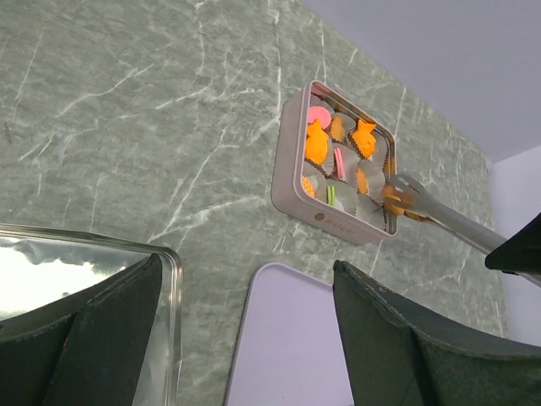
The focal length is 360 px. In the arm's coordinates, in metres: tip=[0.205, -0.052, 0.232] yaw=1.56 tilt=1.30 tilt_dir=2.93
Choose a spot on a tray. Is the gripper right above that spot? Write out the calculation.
Tray: pixel (47, 265)
Spot straight below the gripper: (110, 312)
Offset right in the image ~ -0.056 m
Offset up in the image ~ 0.034 m
Image right, in the arm's axes = (cos(yaw), sin(yaw)) = (cos(1.56), sin(1.56)) = (0.011, 1.000)
Image up, in the arm's axes = (-sin(yaw), cos(yaw)) = (-1.000, 0.011)
Move = offset right * image right + offset up * image up = -0.056 * (0.011, 1.000) + 0.034 * (-1.000, 0.011) = (-0.035, -0.056) m
Goal = tip + move = (0.205, -0.052) + (-0.035, -0.056) = (0.170, -0.108) m
Distance to move = sqrt((-0.035)**2 + (-0.056)**2) = 0.066 m
Lined up (within 0.02 m)? 0.066 >= 0.02, so no
